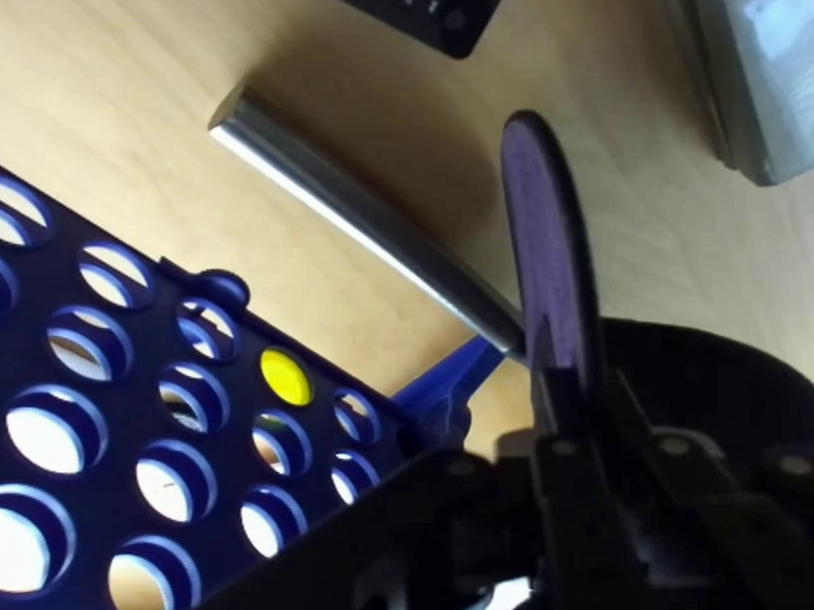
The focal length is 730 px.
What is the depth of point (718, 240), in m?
0.324
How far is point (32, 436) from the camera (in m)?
0.185
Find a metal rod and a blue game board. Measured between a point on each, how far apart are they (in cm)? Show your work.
Metal rod: at (368, 220), depth ≈ 28.2 cm
Blue game board: at (57, 413), depth ≈ 19.2 cm
Difference across the image ≈ 9.6 cm
Depth difference = 28.2 - 19.2 = 9.0 cm
Distance = √(difference across the image² + depth difference²) = √(9.6² + 9.0²) = 13.2 cm
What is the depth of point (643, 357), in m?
0.221
